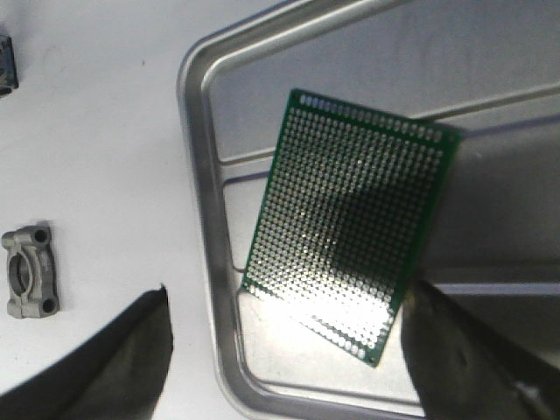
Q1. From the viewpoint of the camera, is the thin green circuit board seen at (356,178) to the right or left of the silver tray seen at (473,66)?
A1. Left

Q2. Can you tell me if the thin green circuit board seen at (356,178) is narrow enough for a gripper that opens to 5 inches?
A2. Yes

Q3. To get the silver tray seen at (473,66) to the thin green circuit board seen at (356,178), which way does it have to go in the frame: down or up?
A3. Down

